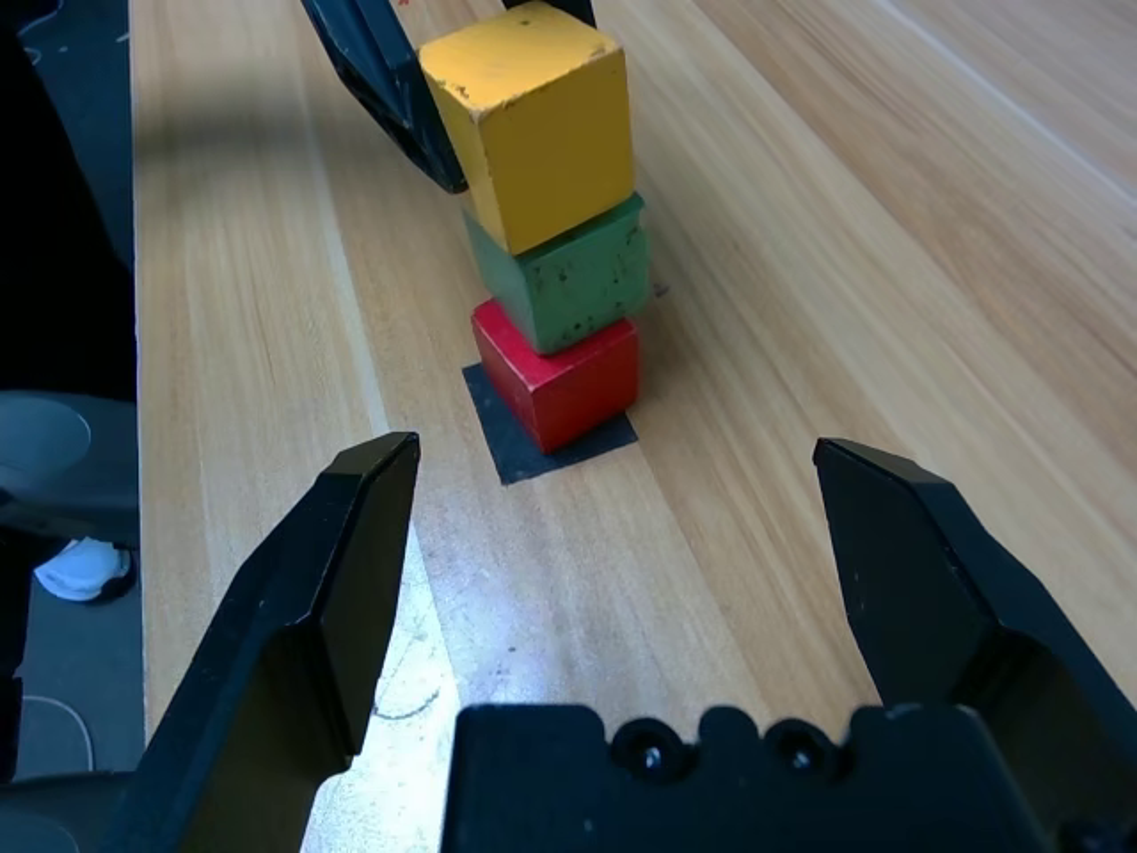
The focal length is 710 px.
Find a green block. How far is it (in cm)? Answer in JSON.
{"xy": [581, 279], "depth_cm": 19.8}
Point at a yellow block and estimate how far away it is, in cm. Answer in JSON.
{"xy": [526, 84], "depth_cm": 15.6}
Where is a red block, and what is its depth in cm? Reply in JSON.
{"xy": [565, 391], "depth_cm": 22.1}
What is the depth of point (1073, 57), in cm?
33.5
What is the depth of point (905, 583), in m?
0.099
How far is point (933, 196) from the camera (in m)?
0.294
